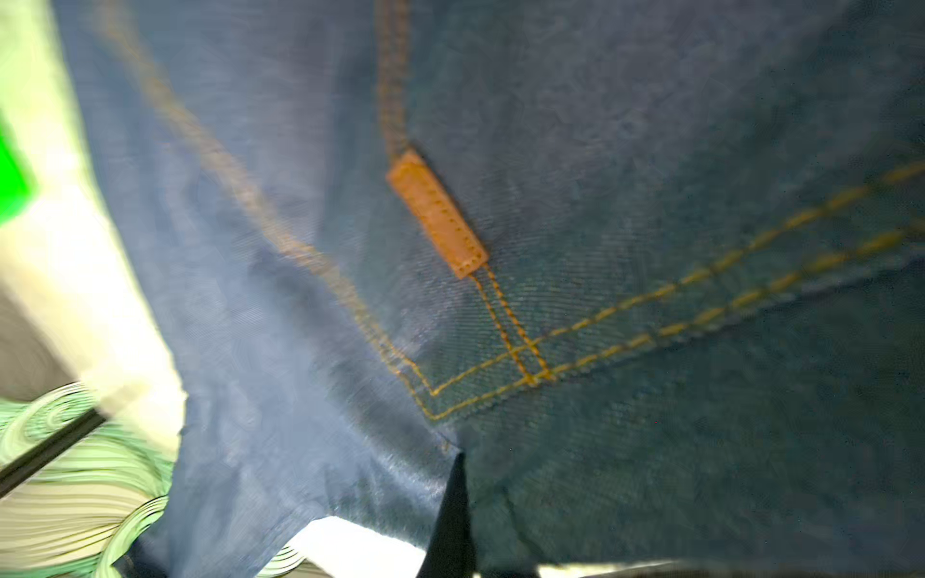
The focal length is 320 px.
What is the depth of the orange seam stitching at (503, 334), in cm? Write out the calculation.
Real size ≈ 3.2 cm
Edge pixels: (470, 274), (530, 382)
Apparent size = √((530 − 470)² + (382 − 274)²) = 124 px
Depth = focal length × real size / apparent size = 320 × 3.2 / 124 = 8.3 cm
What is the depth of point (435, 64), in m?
0.070
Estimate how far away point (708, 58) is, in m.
0.053
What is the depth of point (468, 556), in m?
0.065
